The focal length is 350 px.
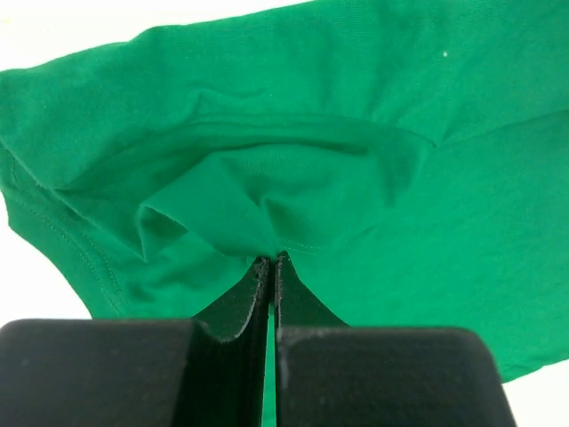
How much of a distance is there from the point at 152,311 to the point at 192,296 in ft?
0.09

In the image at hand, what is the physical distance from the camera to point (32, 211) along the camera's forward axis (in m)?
0.17

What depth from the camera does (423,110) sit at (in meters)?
0.19

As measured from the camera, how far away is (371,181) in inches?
7.80

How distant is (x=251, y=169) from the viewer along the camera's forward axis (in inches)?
7.28

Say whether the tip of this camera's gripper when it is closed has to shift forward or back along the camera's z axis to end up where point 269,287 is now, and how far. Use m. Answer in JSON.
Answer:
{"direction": "back", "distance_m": 0.039}

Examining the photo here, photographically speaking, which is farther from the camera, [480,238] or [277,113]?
[480,238]

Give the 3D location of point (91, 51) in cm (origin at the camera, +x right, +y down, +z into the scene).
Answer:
(-8.8, -7.3, 15.0)

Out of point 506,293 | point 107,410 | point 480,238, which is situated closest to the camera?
point 107,410

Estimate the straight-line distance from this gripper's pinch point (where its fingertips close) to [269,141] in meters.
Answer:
0.07

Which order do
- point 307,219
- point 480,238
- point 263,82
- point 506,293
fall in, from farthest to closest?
point 506,293, point 480,238, point 307,219, point 263,82

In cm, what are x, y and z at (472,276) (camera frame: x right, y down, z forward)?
(13.7, 4.5, 25.9)

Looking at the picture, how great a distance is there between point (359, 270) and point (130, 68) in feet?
0.58

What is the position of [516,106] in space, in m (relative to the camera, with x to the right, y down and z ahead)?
(0.134, -0.065, 0.202)

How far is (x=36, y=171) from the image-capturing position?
144mm

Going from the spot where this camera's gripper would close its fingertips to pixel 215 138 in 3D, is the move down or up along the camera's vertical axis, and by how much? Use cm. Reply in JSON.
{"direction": "up", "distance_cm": 6.4}

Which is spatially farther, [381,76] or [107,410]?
[381,76]

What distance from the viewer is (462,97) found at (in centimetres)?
19.2

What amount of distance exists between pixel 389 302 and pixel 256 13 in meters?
0.20

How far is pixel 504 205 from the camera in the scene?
23.7 centimetres

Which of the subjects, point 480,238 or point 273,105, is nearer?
point 273,105

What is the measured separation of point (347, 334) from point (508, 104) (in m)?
0.22

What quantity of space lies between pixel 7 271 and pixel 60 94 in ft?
0.36

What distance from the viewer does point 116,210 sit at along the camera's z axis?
177 millimetres

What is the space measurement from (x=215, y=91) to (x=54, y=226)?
11.0 centimetres

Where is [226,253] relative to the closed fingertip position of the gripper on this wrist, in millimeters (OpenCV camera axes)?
(-28, -4, 48)

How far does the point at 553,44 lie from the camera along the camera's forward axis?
193mm
